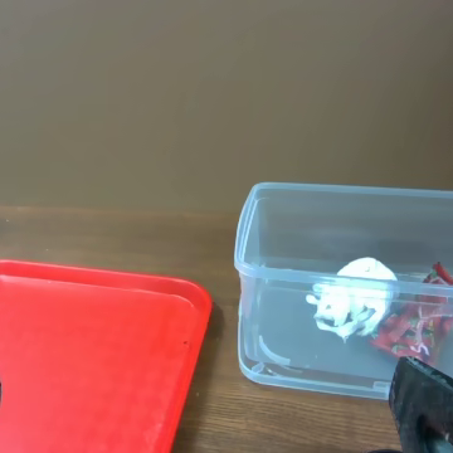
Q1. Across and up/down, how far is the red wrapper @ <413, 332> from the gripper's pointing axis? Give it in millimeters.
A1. 151mm to the right; 114mm down

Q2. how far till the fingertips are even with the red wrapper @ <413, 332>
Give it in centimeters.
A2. 15.5cm

